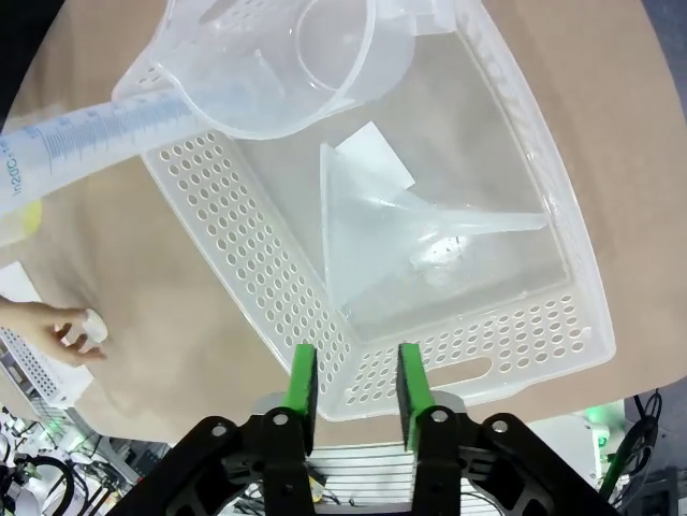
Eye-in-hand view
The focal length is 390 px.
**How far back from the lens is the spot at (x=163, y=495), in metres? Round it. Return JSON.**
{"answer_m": 0.07}

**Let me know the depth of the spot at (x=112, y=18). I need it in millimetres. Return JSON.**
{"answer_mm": 267}

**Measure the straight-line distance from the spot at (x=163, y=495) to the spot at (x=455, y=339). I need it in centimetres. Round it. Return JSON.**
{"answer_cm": 24}

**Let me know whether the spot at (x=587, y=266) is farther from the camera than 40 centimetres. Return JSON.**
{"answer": false}

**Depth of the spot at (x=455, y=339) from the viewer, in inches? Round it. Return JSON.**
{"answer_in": 11}

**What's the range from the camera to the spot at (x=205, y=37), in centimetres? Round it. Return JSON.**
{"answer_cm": 21}

